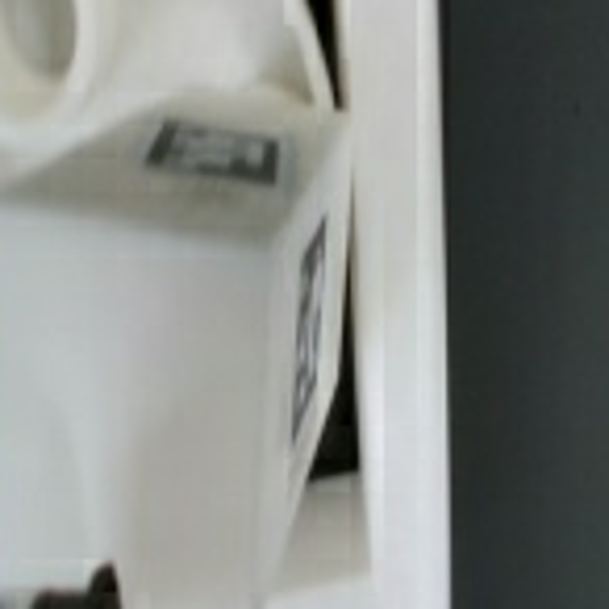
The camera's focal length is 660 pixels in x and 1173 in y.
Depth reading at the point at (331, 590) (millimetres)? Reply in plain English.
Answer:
About 167 millimeters from the camera.
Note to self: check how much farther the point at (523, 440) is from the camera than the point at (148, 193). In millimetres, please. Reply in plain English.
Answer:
Something like 97 millimeters.
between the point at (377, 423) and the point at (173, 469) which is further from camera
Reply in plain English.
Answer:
The point at (377, 423), I'd say.
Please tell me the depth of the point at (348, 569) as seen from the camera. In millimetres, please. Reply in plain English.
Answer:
About 169 millimeters from the camera.
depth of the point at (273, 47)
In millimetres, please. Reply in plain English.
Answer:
Estimated at 157 millimeters.
